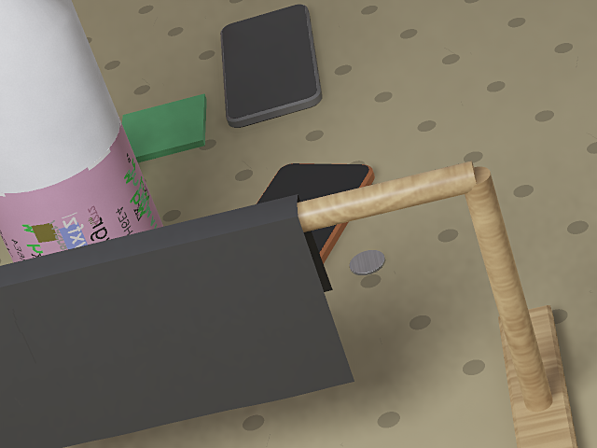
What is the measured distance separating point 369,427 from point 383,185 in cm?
17.7

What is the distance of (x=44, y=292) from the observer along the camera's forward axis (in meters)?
0.91

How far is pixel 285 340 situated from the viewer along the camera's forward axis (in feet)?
3.04

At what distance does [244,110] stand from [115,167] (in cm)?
29.0

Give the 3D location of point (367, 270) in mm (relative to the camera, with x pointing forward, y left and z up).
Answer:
(1121, -42, -28)

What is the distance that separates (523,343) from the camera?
36.84 inches

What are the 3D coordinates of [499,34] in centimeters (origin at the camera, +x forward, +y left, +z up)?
(130.3, -14.2, 13.4)

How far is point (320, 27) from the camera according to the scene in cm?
138.4

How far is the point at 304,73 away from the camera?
4.329 ft

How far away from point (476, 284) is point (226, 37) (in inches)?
15.45

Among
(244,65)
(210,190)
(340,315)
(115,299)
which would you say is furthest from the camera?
(244,65)

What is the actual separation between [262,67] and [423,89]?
5.30 inches

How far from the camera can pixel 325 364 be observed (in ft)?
3.07

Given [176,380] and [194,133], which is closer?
[176,380]

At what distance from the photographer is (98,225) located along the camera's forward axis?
102.4cm

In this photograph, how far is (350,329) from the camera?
108.2 cm

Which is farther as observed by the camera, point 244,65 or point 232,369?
point 244,65
